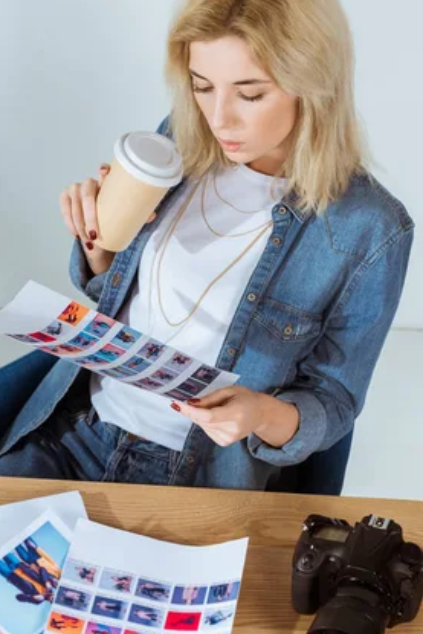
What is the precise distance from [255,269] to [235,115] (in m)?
0.23

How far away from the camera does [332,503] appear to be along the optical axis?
3.88ft

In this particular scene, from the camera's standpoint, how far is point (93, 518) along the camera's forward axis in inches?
44.9

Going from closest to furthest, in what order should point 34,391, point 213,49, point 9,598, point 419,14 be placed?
1. point 9,598
2. point 213,49
3. point 34,391
4. point 419,14

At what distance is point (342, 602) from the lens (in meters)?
0.98

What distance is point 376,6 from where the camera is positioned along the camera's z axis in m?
2.01

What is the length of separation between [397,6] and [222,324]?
97 cm

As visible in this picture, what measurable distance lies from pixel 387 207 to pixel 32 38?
1037 mm

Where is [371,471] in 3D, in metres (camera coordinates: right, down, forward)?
(0.35, 0.34, 2.25)

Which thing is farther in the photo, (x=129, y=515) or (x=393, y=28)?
(x=393, y=28)

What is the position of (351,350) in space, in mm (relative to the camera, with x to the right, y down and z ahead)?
(189, 45, 1360)

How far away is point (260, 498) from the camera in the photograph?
118 cm

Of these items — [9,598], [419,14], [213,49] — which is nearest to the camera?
[9,598]

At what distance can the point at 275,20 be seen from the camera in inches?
47.1

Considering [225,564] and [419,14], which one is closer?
[225,564]

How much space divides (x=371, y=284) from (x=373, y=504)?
31 centimetres

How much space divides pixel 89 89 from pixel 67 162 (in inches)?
7.6

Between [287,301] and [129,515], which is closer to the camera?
[129,515]

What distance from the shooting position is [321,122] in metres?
1.30

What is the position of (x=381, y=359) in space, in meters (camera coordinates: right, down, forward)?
(0.43, 0.11, 2.56)

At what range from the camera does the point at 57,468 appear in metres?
1.40

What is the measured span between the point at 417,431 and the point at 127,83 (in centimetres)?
103

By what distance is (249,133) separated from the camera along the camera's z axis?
127 centimetres
